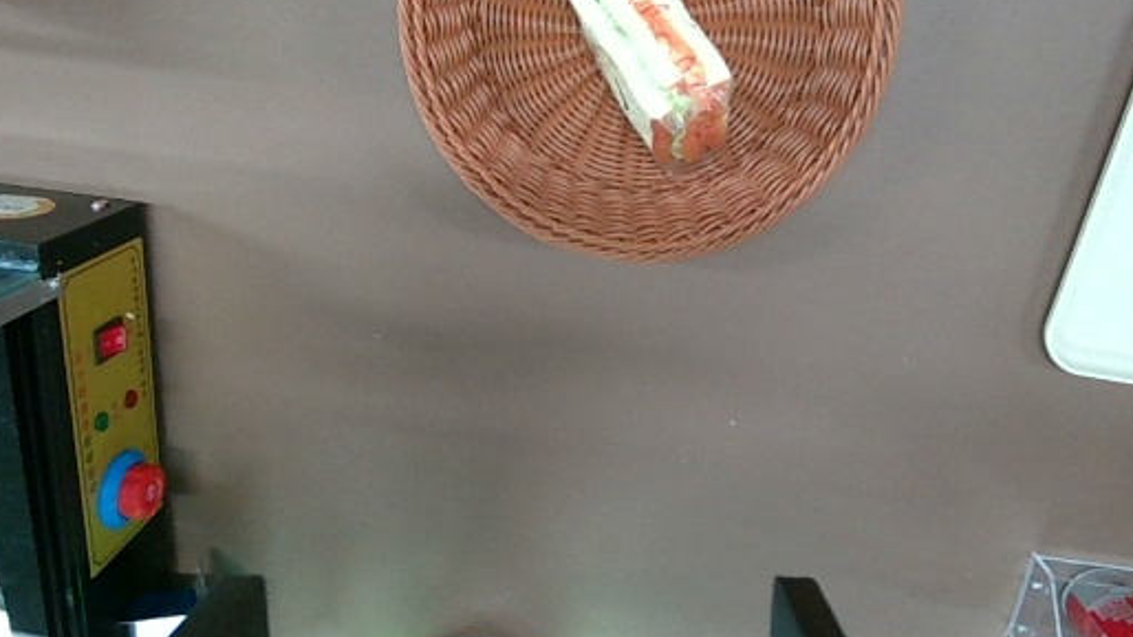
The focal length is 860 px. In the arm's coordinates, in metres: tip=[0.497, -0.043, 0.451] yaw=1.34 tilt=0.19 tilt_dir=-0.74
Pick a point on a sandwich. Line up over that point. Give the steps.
Sandwich: pixel (644, 38)
Going straight down, the gripper lands at: (625, 184)
Error right in the image ≈ 0.014 m
Error up in the image ≈ 0.095 m
Image right, in the arm's axes = (cos(yaw), sin(yaw)) = (cos(1.34), sin(1.34)) = (0.229, 0.973)
Image up, in the arm's axes = (-sin(yaw), cos(yaw)) = (-0.973, 0.229)
Move = error right × image right + error up × image up = 0.014 × (0.229, 0.973) + 0.095 × (-0.973, 0.229) = (-0.089, 0.035) m
Goal = tip + move = (0.497, -0.043) + (-0.089, 0.035) = (0.408, -0.008) m
Distance to move = √((-0.089)² + 0.035²) = 0.096 m
Lined up before moving (within 0.02 m)? 0.096 ≥ 0.02, so no
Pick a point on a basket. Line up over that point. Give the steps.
Basket: pixel (477, 106)
Going straight down, the gripper lands at: (625, 184)
Error right in the image ≈ -0.096 m
Error up in the image ≈ 0.053 m
Image right, in the arm's axes = (cos(yaw), sin(yaw)) = (cos(1.34), sin(1.34)) = (0.229, 0.973)
Image up, in the arm's axes = (-sin(yaw), cos(yaw)) = (-0.973, 0.229)
Move = error right × image right + error up × image up = -0.096 × (0.229, 0.973) + 0.053 × (-0.973, 0.229) = (-0.074, -0.081) m
Goal = tip + move = (0.497, -0.043) + (-0.074, -0.081) = (0.423, -0.124) m
Distance to move = √((-0.074)² + (-0.081)²) = 0.110 m
Lined up before moving (within 0.02 m)? 0.110 ≥ 0.02, so no
